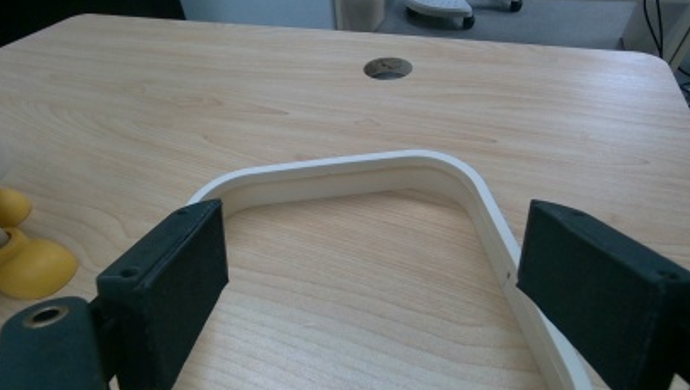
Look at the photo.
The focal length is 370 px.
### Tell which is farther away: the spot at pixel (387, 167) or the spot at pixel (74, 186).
The spot at pixel (74, 186).

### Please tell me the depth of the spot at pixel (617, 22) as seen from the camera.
1718mm.

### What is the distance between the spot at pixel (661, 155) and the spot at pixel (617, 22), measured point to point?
1953mm.

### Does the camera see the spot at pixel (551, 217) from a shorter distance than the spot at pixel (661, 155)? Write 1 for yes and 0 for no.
1

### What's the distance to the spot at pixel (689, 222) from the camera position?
216mm.

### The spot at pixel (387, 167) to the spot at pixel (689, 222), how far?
177mm.

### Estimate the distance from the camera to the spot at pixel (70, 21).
575mm.

